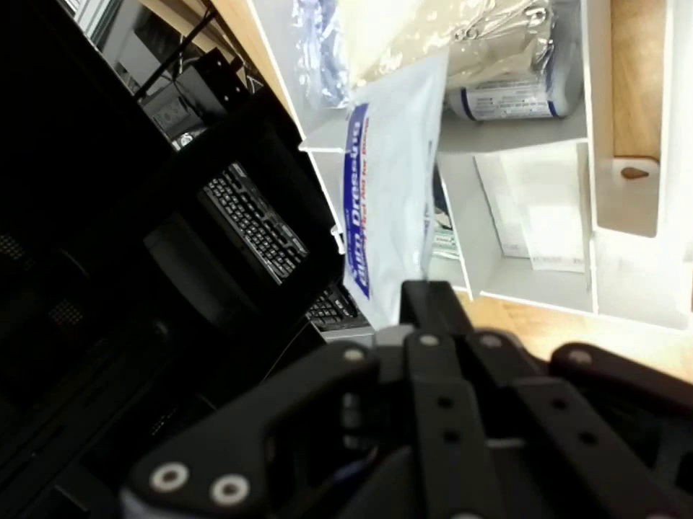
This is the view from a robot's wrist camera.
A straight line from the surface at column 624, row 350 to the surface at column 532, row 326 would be 6 cm long.
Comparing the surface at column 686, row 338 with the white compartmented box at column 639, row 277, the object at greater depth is the surface at column 686, row 338.
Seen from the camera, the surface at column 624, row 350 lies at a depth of 34 cm.
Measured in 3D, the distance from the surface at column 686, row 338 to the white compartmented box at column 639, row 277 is 8 cm.
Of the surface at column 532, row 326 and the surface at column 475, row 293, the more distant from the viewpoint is the surface at column 532, row 326.
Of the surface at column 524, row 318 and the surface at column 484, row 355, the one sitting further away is the surface at column 524, row 318.
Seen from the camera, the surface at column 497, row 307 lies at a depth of 38 cm.
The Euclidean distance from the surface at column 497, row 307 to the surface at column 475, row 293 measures 8 cm.
